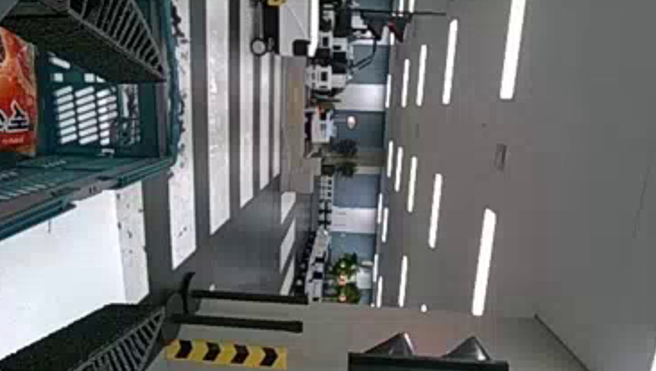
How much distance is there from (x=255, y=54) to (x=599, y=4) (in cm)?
307.0

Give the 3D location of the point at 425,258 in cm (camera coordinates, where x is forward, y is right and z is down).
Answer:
(703.5, 174.3, 132.4)

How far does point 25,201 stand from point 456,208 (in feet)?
18.349

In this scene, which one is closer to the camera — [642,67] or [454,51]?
[642,67]

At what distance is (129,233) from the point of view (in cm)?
198.6

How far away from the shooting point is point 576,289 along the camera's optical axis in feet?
8.700

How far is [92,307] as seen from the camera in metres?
0.549

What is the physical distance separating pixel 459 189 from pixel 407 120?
4656 millimetres

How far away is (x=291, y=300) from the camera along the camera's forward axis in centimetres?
280.4

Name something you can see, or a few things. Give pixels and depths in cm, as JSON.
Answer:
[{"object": "orange bag", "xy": [9, 92], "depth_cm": 34.4}]

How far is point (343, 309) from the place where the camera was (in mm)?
3116

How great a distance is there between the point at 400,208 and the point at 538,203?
6.663 m

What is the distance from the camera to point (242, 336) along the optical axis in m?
2.611

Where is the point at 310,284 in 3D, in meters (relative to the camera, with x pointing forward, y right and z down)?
(9.437, -0.426, 2.411)

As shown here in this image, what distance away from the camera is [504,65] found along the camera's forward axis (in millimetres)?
4015

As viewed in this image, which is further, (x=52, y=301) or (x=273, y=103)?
(x=273, y=103)

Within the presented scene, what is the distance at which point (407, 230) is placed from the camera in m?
8.876

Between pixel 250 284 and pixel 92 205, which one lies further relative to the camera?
pixel 250 284
